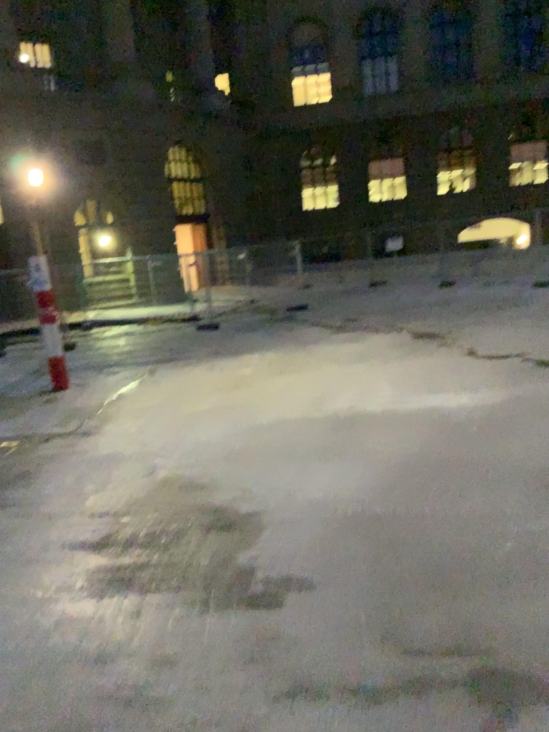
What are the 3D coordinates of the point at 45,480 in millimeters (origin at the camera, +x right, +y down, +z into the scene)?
(-1814, 976, 4863)

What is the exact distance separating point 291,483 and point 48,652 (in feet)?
6.75

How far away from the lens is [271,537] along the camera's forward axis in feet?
11.7

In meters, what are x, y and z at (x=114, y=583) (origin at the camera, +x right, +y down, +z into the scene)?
(-0.84, 1.19, 3.23)

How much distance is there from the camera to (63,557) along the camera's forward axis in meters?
3.58

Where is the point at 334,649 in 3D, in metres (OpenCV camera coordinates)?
(0.25, 1.20, 2.51)

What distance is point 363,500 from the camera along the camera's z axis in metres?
3.96

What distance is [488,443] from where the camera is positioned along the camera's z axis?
4.77m

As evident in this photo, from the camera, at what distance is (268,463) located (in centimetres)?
481

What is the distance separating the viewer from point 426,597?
281 centimetres

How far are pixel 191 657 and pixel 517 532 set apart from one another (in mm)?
1876

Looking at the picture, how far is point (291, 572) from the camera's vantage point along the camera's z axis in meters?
3.16

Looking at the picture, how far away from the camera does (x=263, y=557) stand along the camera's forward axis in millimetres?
3348

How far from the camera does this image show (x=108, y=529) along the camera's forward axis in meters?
3.91

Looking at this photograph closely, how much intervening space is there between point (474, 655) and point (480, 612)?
0.98 feet

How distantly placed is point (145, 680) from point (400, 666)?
1.01 metres
